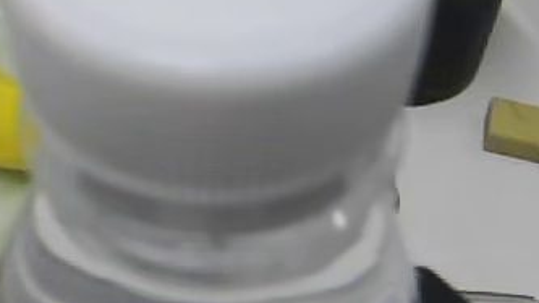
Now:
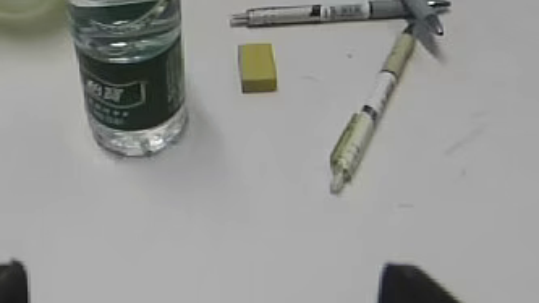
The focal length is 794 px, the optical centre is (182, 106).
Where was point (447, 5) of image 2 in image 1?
out of view
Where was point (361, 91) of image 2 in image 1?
out of view
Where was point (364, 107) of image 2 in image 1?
out of view
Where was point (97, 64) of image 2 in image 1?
out of view
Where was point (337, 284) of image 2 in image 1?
out of view
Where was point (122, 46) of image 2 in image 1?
out of view
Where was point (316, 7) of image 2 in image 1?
out of view
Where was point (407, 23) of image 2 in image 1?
out of view
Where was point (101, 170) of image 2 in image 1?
out of view
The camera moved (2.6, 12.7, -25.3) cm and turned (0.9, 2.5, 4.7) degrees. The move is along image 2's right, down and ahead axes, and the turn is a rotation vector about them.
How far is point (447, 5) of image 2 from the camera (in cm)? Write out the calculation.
Match in image 1: out of view, so can't triangulate
Depth ≈ 52.9 cm
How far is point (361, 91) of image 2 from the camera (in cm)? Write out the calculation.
Match in image 1: out of view, so can't triangulate
Depth ≈ 48.5 cm
